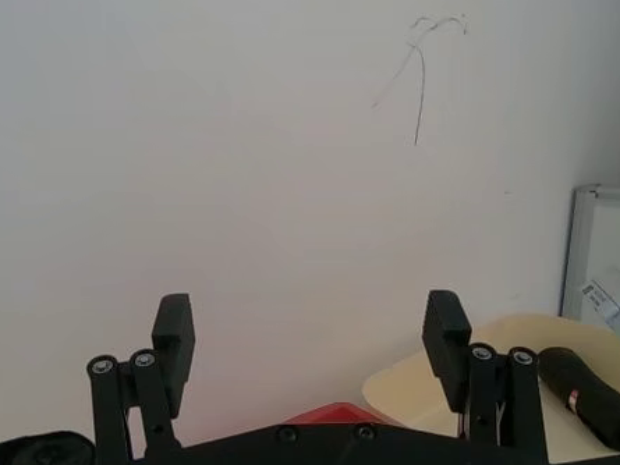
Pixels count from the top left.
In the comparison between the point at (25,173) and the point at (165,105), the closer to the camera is the point at (25,173).
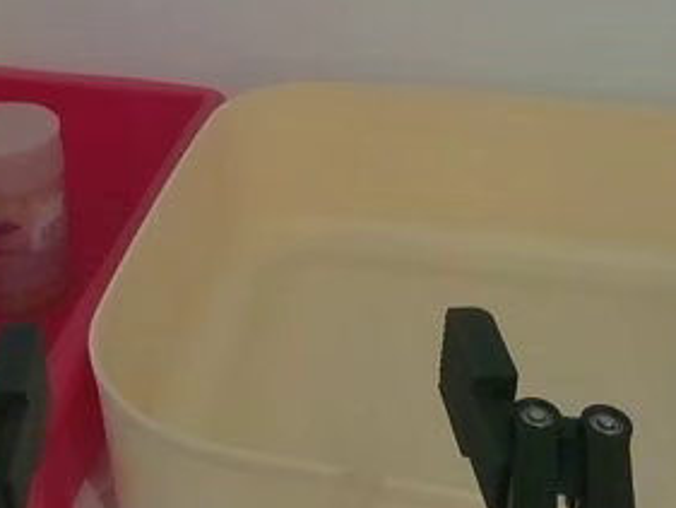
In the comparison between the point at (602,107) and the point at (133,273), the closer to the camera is the point at (133,273).
